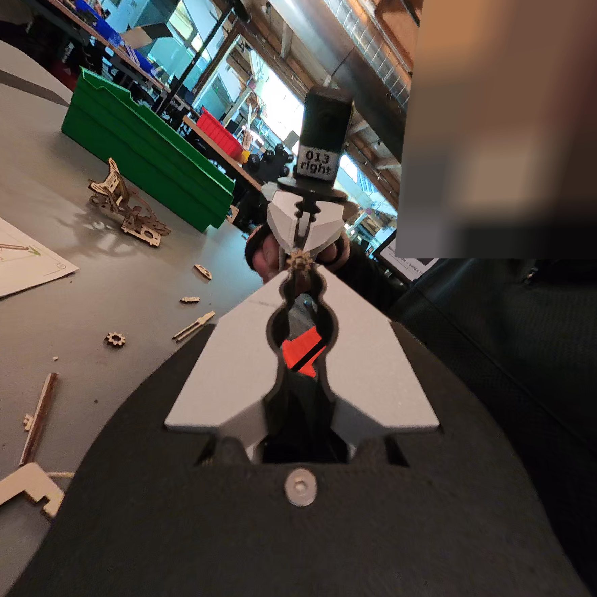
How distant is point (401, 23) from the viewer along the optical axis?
129.89 inches

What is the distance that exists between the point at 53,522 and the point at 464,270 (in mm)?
327

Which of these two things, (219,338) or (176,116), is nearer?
(219,338)

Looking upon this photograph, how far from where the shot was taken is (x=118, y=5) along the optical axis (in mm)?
4950

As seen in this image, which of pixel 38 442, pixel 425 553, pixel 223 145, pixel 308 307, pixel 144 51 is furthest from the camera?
pixel 144 51

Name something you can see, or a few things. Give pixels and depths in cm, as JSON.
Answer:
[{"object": "small wooden gear", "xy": [298, 260], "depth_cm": 14.1}, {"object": "loose stick", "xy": [37, 420], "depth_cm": 14.8}, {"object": "green bin", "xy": [146, 156], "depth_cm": 48.1}, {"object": "part-built wooden model", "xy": [125, 205], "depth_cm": 35.8}, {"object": "grey table", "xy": [125, 300], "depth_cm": 26.8}, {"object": "loose gear", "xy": [114, 339], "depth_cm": 22.6}]

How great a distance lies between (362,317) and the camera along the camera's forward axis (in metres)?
0.10

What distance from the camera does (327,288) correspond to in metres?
0.11

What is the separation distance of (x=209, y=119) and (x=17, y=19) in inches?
72.92

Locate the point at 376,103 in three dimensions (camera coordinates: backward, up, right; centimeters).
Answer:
(-376.1, 271.0, 108.6)

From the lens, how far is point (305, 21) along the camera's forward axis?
342.1 cm

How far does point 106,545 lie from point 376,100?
475.2 centimetres

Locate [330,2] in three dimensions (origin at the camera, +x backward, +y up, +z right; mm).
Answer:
(-2991, 3262, 355)

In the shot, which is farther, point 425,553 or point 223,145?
point 223,145

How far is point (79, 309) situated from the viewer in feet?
0.73

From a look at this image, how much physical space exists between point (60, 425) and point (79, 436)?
0.039 ft

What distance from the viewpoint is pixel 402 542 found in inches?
1.68

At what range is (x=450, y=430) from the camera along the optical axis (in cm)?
6.2
